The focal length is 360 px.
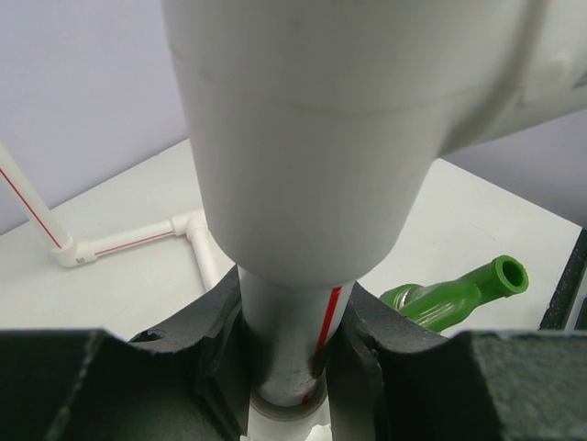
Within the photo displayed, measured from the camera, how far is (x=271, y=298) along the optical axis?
8.0 centimetres

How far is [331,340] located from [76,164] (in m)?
0.637

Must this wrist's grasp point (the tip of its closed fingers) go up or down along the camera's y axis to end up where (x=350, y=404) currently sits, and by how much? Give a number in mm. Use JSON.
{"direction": "down", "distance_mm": 20}

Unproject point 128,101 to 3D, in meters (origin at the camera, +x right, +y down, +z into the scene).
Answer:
(-0.281, -0.211, 0.606)

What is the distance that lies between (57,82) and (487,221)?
2.356 ft

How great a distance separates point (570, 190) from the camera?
0.660m

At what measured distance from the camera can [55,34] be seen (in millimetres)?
477

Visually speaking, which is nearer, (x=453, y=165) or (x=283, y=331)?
(x=283, y=331)

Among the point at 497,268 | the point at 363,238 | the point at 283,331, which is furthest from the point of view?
the point at 497,268

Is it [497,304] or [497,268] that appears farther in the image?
[497,304]

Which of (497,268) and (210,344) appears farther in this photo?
(497,268)

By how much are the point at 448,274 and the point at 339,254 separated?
1.777 ft

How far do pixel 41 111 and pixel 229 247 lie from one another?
23.22 inches

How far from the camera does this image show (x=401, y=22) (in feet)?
0.129

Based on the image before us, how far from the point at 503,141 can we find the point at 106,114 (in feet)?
2.361

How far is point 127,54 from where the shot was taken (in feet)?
1.849

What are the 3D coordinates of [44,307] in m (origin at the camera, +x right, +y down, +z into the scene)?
(-0.339, 0.110, 0.483)

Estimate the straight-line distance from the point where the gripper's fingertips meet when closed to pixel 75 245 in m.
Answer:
0.476

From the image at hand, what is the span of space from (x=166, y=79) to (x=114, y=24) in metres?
0.124

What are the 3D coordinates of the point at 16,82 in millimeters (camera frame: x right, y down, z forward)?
(-369, -191, 473)

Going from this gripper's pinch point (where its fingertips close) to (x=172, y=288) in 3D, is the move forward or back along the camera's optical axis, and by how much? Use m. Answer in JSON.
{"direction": "forward", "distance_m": 0.364}

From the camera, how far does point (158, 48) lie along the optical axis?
59.8 centimetres

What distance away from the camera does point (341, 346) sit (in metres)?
0.086

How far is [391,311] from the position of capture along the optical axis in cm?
8.9

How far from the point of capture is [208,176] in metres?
0.062

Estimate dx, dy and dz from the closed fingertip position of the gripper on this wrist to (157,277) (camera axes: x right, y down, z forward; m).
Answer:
(-0.198, 0.057, 0.374)

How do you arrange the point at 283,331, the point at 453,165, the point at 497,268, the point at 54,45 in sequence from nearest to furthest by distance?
the point at 283,331, the point at 497,268, the point at 54,45, the point at 453,165
